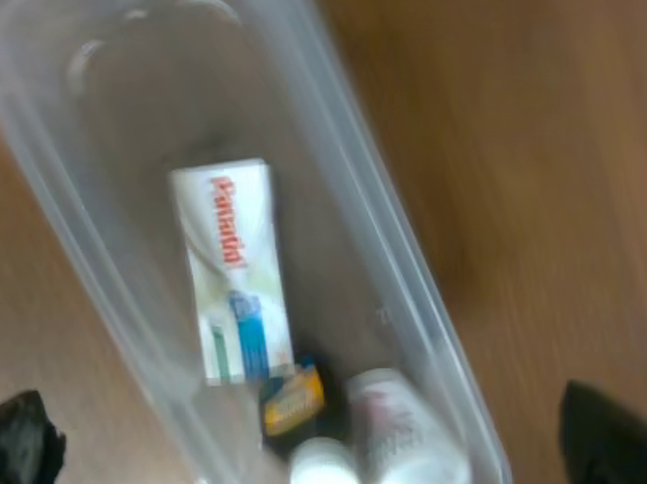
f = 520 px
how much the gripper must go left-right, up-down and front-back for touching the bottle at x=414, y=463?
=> 5.9 centimeters right / 12.4 centimeters down / 9.8 centimeters forward
